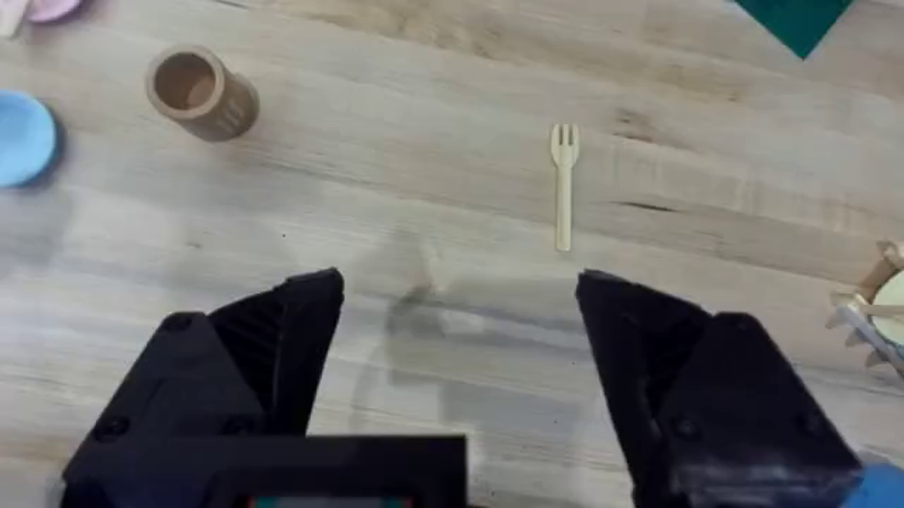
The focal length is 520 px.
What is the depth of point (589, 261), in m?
0.449
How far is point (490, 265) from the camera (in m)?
0.443
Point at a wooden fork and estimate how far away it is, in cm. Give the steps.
Pixel: (564, 184)
Endpoints: (565, 124), (565, 251)
Size in pixels = 251 − 124 = 127 px
Physical size ≈ 11.3 cm
Distance from the camera = focal length × physical size / size in pixels = 520 × 11.3 / 127 = 46.3 cm
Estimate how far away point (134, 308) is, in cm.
41.9
